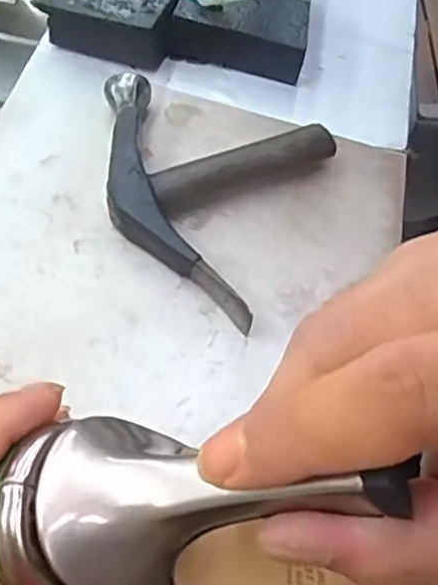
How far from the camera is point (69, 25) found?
39.8 cm

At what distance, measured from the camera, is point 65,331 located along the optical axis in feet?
1.067

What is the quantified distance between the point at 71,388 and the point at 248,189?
0.145 metres

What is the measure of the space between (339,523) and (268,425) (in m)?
0.031

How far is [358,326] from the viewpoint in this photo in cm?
16.2

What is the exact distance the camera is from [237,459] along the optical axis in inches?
6.00

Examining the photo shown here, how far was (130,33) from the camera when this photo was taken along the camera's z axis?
39.1 centimetres

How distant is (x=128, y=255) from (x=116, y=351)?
5.5 centimetres

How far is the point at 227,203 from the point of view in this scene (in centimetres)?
36.8

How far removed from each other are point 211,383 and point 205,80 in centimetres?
20.6

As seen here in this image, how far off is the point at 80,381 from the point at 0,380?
3.7cm

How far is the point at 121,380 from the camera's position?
316 mm

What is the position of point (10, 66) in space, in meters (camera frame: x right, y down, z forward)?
(-0.160, -0.172, 0.481)

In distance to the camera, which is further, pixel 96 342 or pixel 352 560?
pixel 96 342

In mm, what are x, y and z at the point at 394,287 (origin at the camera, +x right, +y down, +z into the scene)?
(45, -1, 169)

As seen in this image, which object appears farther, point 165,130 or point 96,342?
point 165,130

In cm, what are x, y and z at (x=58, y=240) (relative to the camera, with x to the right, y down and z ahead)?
(-8.6, -2.8, 35.0)

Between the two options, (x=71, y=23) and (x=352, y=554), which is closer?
(x=352, y=554)

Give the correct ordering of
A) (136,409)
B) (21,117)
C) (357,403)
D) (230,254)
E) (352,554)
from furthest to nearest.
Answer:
(21,117)
(230,254)
(136,409)
(352,554)
(357,403)

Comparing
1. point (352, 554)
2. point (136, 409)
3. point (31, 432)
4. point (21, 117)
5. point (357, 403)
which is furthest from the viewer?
point (21, 117)

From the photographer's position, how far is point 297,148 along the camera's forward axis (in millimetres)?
360

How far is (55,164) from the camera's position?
0.373 metres

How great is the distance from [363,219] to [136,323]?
0.464ft
